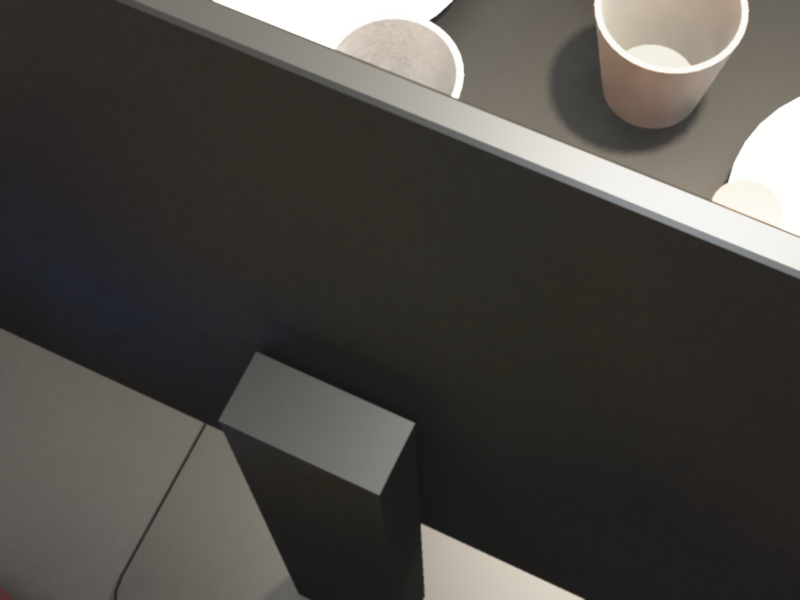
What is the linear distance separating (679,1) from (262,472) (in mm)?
417

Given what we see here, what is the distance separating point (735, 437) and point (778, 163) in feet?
1.52

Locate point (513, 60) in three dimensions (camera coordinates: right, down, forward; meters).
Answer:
(0.064, -0.135, 0.817)

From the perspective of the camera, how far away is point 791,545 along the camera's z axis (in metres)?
0.39

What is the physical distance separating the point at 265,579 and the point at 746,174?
32.6 centimetres

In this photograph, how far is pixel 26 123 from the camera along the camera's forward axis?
371 millimetres

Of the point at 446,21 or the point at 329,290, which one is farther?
the point at 446,21

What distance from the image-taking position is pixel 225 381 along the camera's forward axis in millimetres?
512

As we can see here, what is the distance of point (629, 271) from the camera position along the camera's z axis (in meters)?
0.29

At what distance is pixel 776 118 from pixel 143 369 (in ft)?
1.29

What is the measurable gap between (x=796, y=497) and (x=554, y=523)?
5.26 inches

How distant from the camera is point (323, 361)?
43.6 centimetres

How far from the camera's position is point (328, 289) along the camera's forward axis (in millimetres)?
378

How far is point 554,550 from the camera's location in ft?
1.67

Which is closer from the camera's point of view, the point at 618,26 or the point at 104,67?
the point at 104,67

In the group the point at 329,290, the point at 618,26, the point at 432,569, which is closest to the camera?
the point at 329,290

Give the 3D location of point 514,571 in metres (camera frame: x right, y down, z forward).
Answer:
(0.055, 0.130, 0.697)

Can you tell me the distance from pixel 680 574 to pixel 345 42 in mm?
354

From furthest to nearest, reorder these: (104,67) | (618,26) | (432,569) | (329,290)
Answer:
(618,26), (432,569), (329,290), (104,67)

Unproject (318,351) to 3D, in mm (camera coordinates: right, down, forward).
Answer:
(-24, 15, 430)

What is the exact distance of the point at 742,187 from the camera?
24.29 inches

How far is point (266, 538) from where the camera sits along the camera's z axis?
2.317 ft
